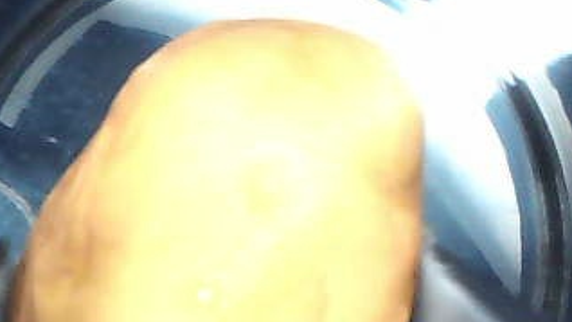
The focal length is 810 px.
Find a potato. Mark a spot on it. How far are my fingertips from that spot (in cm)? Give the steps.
Where the fingertips would meet: pixel (211, 260), depth ≈ 13.4 cm
Potato: pixel (211, 299), depth ≈ 10.4 cm
Ahead = object depth - fingertip depth = 10.4 - 13.4 = -3.0 cm
Right of the fingertips ≈ 0.0 cm
Down from the fingertips ≈ -0.1 cm
Distance = √(ahead² + right² + down²) = √((-3.0)² + 0.0² + (-0.1)²) = 3.0 cm
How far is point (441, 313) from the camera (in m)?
0.125
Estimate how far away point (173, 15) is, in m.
0.186
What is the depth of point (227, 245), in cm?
10.5
